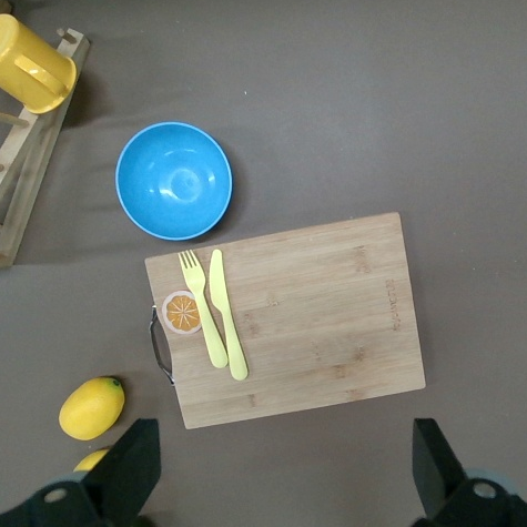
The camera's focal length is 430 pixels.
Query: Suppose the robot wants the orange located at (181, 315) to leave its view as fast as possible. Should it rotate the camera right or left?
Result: right
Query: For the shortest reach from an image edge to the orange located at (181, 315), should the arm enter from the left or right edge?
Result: left
